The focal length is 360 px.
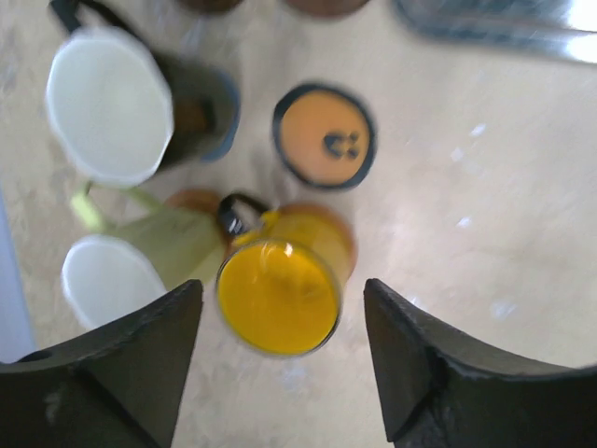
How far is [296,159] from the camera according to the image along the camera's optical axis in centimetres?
30.6

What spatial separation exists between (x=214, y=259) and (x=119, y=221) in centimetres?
13.9

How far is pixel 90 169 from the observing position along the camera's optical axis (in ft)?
0.721

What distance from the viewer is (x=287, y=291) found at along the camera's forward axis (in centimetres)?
25.6

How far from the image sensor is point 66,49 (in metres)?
0.200

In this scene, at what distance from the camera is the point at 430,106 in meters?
0.270

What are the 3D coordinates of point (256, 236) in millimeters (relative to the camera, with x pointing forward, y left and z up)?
(247, 32, -6)

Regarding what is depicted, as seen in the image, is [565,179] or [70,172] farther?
[70,172]

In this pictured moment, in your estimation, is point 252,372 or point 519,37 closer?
point 519,37

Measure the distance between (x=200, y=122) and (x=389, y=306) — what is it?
0.178m

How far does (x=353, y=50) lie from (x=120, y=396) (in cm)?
26.6

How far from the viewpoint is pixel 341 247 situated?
29.2 centimetres

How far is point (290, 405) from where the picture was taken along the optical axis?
0.395 meters

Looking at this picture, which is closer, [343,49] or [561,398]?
[561,398]

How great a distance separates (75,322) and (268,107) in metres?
0.354

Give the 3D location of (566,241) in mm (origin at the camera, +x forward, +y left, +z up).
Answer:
(277, -203, -11)

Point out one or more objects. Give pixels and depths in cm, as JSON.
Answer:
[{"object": "glossy yellow-orange handled mug", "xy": [277, 308], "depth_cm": 26.0}]

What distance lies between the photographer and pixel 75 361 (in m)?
0.069
